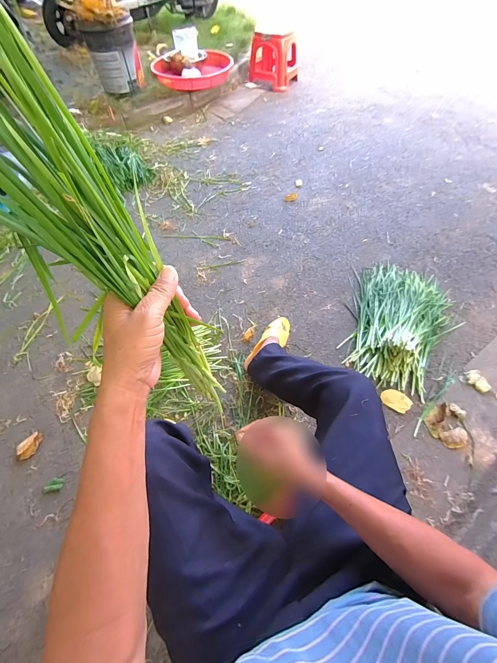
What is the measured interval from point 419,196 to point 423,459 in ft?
3.980

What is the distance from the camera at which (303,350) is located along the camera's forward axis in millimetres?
1017

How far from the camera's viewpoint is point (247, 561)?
391 millimetres

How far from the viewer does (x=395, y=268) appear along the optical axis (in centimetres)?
118.1

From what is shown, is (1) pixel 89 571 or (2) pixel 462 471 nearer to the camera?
(1) pixel 89 571

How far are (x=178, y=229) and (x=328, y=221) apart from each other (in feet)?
2.286

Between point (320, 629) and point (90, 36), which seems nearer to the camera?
point (320, 629)

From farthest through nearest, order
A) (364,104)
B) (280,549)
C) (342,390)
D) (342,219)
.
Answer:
(364,104) > (342,219) > (342,390) > (280,549)

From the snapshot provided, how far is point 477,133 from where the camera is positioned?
162.7 cm

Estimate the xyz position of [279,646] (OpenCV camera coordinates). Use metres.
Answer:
(0.031, 0.318, 0.291)

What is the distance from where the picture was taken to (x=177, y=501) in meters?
0.404

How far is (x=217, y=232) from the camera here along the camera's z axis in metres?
1.321

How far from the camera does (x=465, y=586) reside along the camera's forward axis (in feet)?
1.006

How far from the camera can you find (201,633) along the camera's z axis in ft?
1.145

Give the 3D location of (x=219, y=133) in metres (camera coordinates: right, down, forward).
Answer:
(-0.175, -1.195, 1.736)

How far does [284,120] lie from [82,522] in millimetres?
2162

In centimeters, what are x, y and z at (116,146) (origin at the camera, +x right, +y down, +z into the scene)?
(-68.2, -95.6, 149.0)

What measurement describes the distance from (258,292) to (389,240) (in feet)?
2.104

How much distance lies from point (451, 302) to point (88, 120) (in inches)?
81.71

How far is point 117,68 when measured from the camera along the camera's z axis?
1.593 meters

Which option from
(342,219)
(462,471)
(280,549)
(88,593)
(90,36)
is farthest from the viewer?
(90,36)

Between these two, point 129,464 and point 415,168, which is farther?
point 415,168

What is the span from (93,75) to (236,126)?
1094 millimetres
